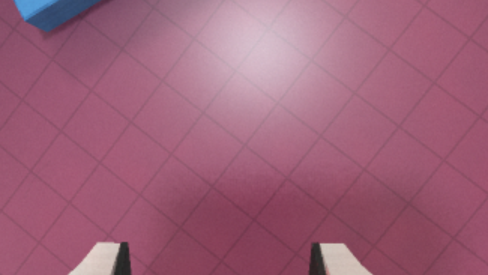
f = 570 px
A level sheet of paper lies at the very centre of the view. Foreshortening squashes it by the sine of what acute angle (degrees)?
87
